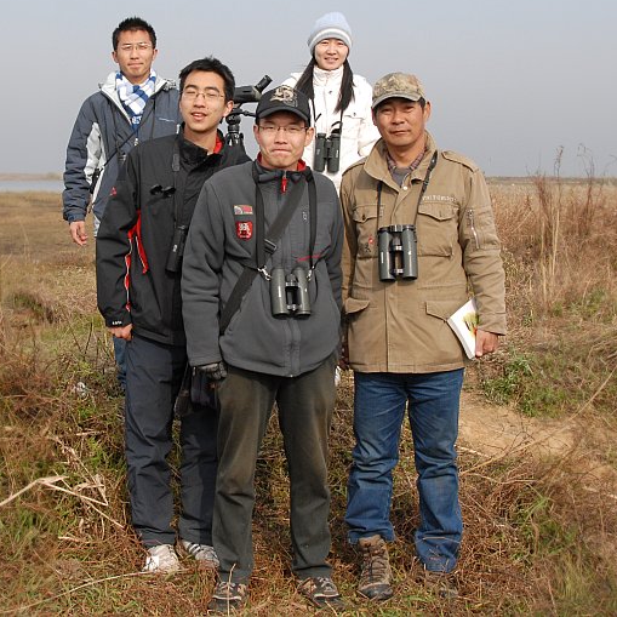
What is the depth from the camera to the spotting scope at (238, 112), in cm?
384.6
